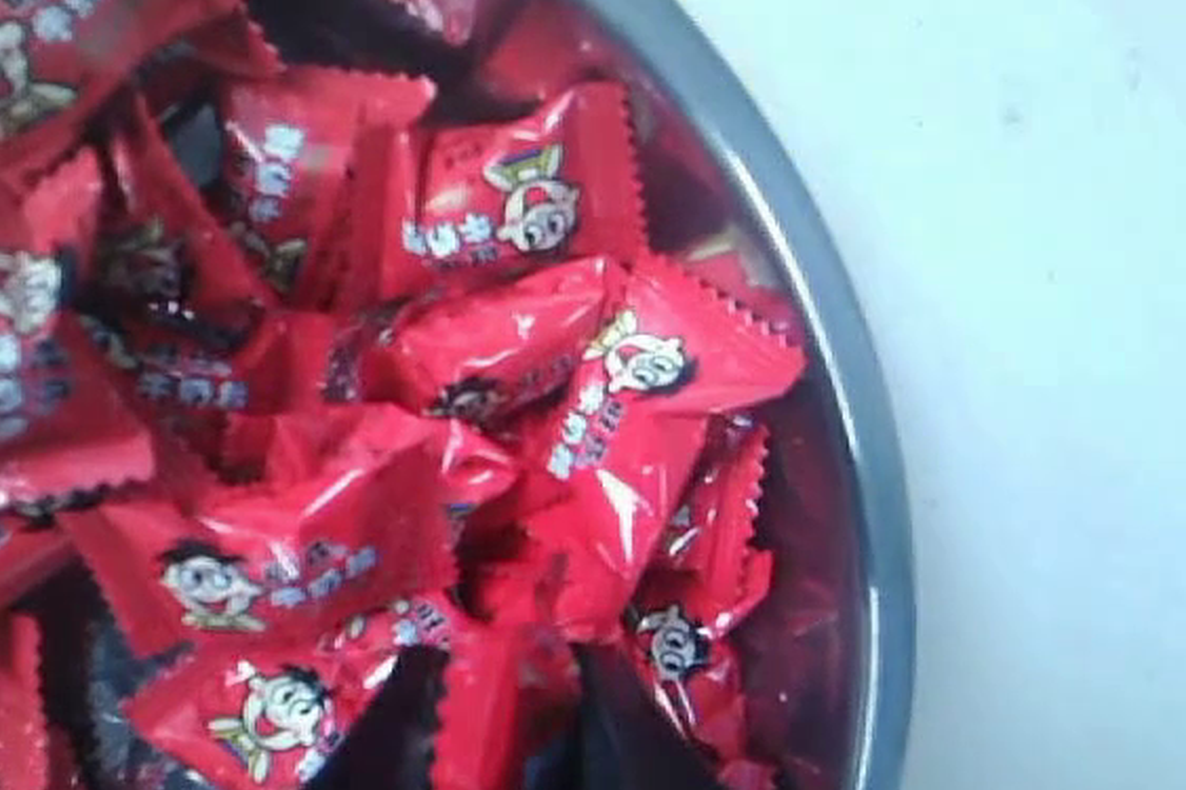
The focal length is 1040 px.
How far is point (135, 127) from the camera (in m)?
0.117
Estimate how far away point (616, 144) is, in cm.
13.5
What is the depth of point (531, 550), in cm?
14.9
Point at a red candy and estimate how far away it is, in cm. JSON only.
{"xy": [487, 201], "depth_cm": 13.7}
